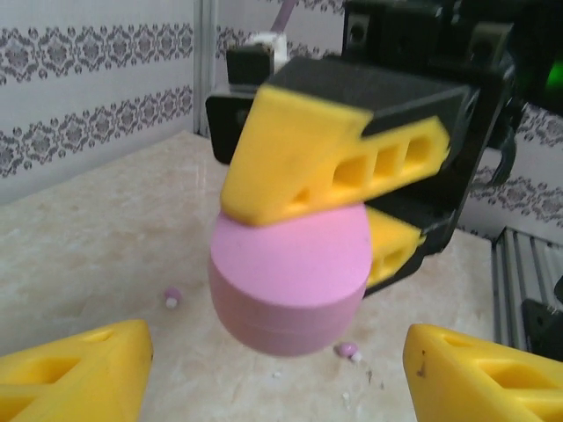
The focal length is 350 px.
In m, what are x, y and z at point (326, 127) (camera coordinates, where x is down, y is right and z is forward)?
(-0.020, 0.012, 0.080)

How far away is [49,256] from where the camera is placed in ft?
1.489

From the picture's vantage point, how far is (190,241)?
51.7 cm

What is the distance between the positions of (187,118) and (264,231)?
84.5 cm

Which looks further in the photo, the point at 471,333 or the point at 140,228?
the point at 140,228

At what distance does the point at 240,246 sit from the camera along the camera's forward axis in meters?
0.081

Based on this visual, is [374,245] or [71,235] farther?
[71,235]

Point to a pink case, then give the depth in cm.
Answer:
(290, 281), 7.3 cm

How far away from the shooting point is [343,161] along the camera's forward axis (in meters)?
0.090

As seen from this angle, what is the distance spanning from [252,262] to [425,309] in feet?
1.494

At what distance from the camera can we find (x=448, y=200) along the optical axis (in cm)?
13.4

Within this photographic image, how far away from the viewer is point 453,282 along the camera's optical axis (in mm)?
519

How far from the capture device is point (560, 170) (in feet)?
1.930

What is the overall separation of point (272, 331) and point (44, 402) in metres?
0.041

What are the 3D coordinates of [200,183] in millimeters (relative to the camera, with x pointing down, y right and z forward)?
(-58, -144, 659)

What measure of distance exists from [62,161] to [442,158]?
0.665m

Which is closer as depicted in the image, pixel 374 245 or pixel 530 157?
pixel 374 245

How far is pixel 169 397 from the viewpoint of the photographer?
327mm
